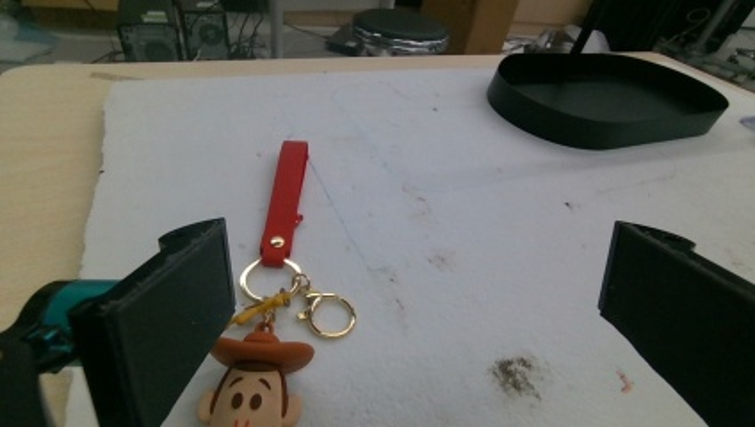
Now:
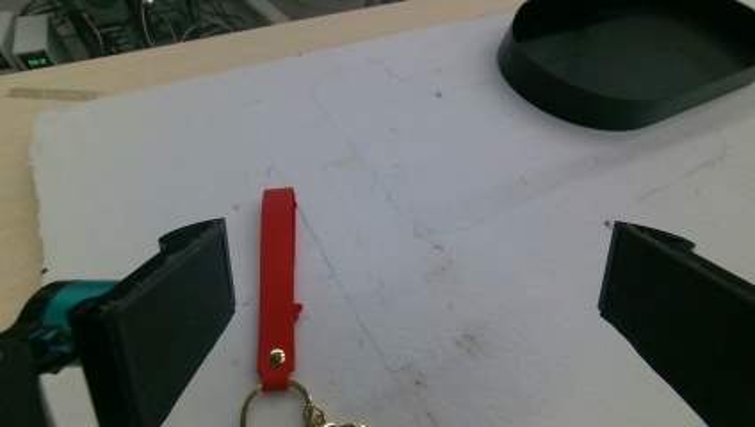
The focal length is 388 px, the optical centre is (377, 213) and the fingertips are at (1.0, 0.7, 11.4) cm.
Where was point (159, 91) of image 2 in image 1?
[209, 80]
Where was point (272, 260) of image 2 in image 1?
[283, 183]
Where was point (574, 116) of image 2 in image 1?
[547, 134]
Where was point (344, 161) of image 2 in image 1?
[351, 138]
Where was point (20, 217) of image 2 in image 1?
[90, 141]
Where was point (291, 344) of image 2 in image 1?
[290, 238]
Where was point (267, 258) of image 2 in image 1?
[280, 182]
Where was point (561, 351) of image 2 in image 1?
[518, 278]
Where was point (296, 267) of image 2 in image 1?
[301, 196]
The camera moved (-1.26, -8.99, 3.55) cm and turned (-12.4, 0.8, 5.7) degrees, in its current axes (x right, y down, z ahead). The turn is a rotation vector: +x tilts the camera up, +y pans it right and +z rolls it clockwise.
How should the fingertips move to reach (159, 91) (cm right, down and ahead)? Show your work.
Match in image 1: (209, 80)
Lens distortion: small
With the camera's turn undone = (209, 80) rotated by (12.4, -0.8, -5.7) degrees = (167, -4)
Shift in y = -4 - 91 = -95 px
Pixels from centre = -4 - 213 = -217 px
Depth = (focal length × move down - pixels from centre × move ahead) / shift = (388 × (-8.99) - (-217) × 3.55) / (-95) = (-3488.12 - (-770.35)) / (-95) = -2717.77 / (-95) = 28.6 cm
Right of the camera ≈ -16.3 cm
Down from the camera ≈ -9.1 cm
From the fingertips = (right, down, depth) - fingertips = (-16.3, -9.1, 28.6) - (1.0, 0.7, 11.4) = (-17.3, -9.8, 17.2) cm
Between the fingers? no
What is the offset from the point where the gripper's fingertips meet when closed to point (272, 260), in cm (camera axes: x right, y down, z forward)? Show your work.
Match in image 1: (283, 183)
Lens distortion: small
With the camera's turn undone = (283, 183) rotated by (12.4, -0.8, -5.7) degrees = (267, 106)
Shift in y = 106 - 260 = -154 px
Pixels from centre = 106 - 213 = -107 px
Depth = (focal length × move down - pixels from centre × move ahead) / shift = (388 × (-8.99) - (-107) × 3.55) / (-154) = (-3488.12 - (-379.85)) / (-154) = -3108.27 / (-154) = 20.2 cm
Right of the camera = (x - centre x) × depth / focal length = (272 - 377) × 20.2 / 388 = -5.5 cm
Down from the camera = (y - centre y) × depth / focal length = (260 - 213) × 20.2 / 388 = 2.4 cm
From the fingertips = (right, down, depth) - fingertips = (-5.5, 2.4, 20.2) - (1.0, 0.7, 11.4) = (-6.5, 1.7, 8.8) cm
Between the fingers? no
